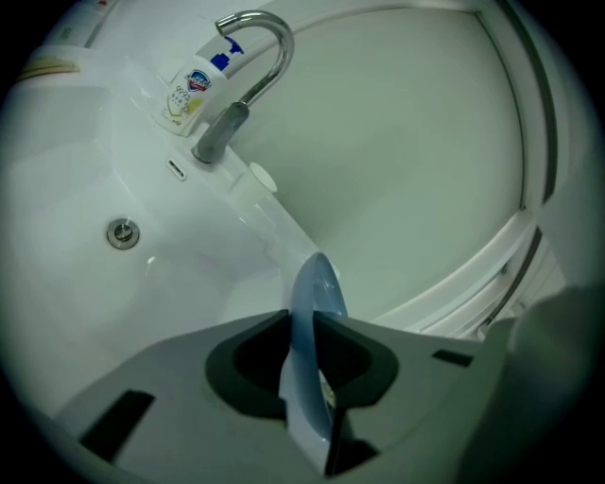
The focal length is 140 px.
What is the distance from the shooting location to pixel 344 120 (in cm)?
35.2

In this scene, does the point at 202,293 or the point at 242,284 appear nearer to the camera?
the point at 202,293

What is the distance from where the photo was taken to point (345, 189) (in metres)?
0.469

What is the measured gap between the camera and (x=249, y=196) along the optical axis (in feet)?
0.839

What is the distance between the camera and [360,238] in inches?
22.65

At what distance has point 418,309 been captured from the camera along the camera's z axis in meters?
0.791

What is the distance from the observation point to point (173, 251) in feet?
0.737

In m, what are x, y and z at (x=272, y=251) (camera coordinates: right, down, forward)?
(-0.065, 0.022, 0.319)

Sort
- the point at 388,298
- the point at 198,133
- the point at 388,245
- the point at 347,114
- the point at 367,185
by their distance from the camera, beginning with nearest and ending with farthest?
the point at 198,133 → the point at 347,114 → the point at 367,185 → the point at 388,245 → the point at 388,298

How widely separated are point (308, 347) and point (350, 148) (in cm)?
51.1

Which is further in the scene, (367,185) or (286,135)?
(367,185)

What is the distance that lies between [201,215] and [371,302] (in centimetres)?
97.8

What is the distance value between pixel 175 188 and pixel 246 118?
176mm

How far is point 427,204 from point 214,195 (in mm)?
757

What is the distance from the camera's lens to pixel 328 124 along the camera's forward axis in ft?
1.180

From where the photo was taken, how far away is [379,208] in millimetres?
504

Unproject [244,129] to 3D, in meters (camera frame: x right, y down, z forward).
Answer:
(-0.177, -0.351, 0.360)

